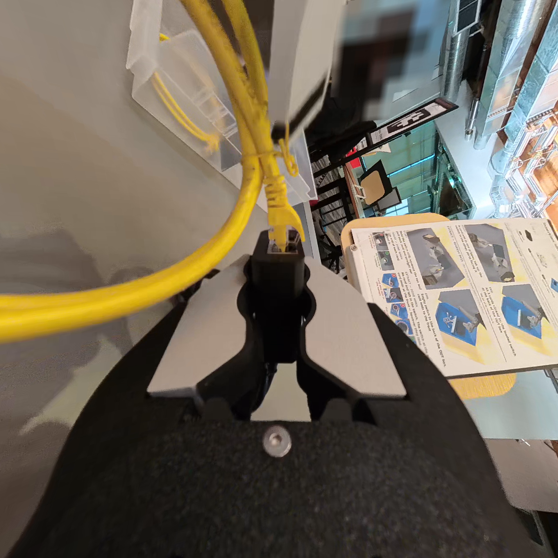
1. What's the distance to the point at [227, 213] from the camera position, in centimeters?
35 cm
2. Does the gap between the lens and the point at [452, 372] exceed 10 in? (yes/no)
Yes
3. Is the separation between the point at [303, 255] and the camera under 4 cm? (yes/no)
No
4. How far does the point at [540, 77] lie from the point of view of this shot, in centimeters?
266 cm
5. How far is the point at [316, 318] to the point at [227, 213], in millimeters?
297 mm
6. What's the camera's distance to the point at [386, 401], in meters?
0.06 m
